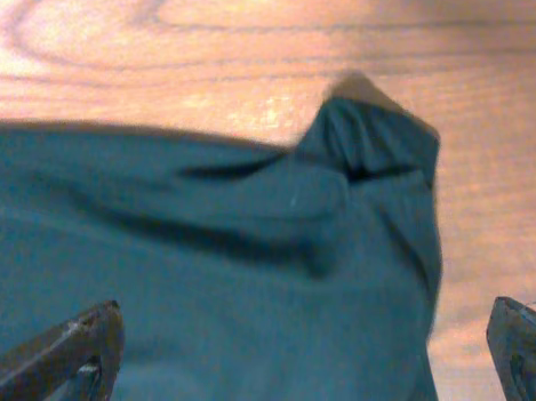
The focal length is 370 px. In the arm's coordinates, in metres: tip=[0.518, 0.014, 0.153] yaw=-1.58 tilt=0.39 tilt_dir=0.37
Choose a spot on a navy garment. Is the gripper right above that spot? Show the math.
Navy garment: pixel (258, 248)
Going straight down, the gripper lands at: (338, 230)
Gap right in the image ≈ -0.055 m
Gap up in the image ≈ -0.015 m
Image right, in the arm's axes = (cos(yaw), sin(yaw)) = (cos(-1.58), sin(-1.58)) = (-0.009, -1.000)
Image up, in the arm's axes = (-sin(yaw), cos(yaw)) = (1.000, -0.009)
Move = gap right × image right + gap up × image up = -0.055 × (-0.009, -1.000) + (-0.015) × (1.000, -0.009) = (-0.015, 0.055) m
Goal = tip + move = (0.518, 0.014) + (-0.015, 0.055) = (0.503, 0.069) m
Length of the move = √((-0.015)² + 0.055²) = 0.057 m
Lined up (within 0.02 m)? 0.057 ≥ 0.02, so no
